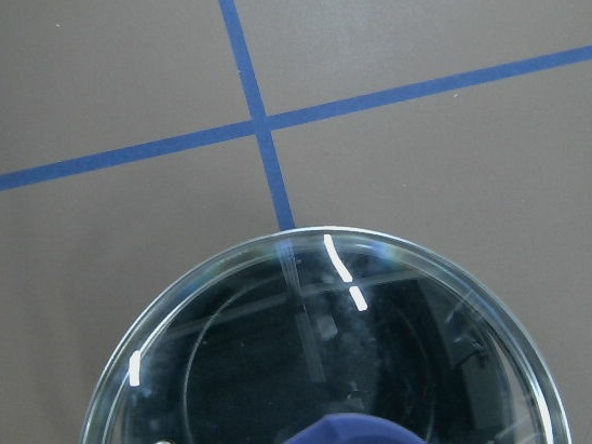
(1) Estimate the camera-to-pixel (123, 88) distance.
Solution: Looks like 12.8 inches.
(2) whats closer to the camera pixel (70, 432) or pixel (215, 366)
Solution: I'd say pixel (215, 366).
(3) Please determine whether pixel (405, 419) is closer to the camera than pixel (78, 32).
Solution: Yep.
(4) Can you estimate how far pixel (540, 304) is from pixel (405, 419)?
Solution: ~5.7 inches
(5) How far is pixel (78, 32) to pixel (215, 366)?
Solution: Looks like 9.4 inches.
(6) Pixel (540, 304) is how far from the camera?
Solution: Close to 12.6 inches.
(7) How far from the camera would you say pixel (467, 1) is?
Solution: The depth is 13.7 inches.
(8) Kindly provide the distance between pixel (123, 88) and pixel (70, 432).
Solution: They're about 8.4 inches apart.
